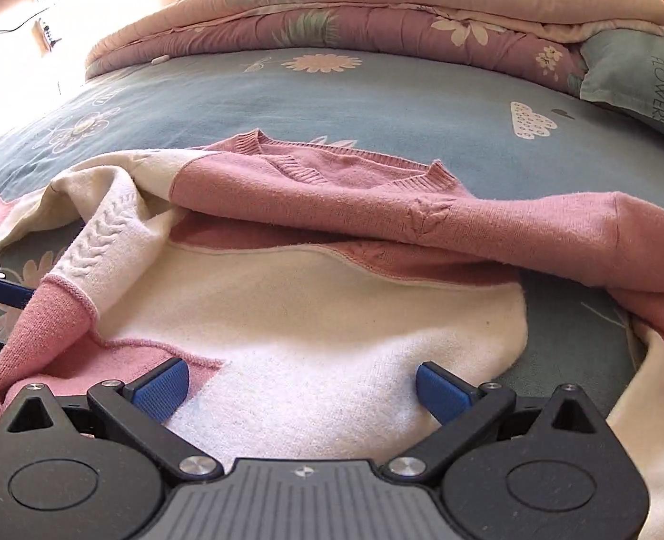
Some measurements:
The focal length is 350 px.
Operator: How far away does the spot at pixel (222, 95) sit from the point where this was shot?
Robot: Approx. 48.8 cm
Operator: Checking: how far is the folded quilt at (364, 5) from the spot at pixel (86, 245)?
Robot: Approx. 73.5 cm
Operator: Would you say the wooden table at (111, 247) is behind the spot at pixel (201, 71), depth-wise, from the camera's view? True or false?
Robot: No wooden table in this image
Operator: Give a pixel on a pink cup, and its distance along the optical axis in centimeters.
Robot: No pink cup in this image
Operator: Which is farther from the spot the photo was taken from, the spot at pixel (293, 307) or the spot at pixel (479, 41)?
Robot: The spot at pixel (479, 41)
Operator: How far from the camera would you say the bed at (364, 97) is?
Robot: Approx. 43.7 cm
